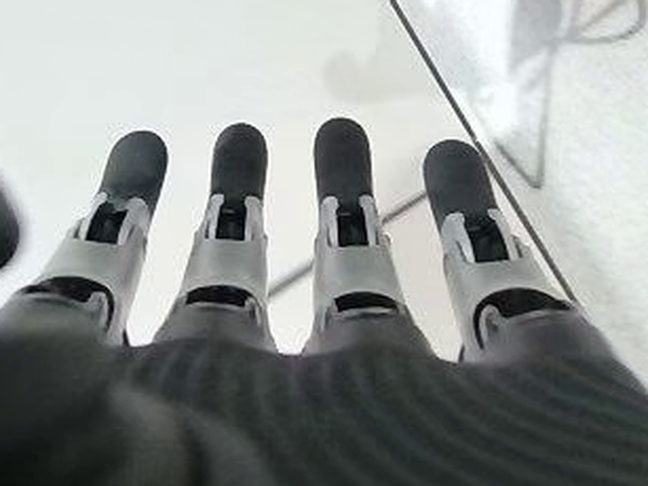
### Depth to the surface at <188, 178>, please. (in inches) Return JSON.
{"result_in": 9.2}

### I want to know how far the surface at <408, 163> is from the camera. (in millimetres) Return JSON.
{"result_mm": 376}

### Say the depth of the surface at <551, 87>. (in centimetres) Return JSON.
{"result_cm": 50.1}

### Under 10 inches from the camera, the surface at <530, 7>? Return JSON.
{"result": false}

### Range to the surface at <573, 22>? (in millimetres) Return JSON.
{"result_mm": 484}

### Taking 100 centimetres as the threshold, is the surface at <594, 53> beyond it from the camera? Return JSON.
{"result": false}

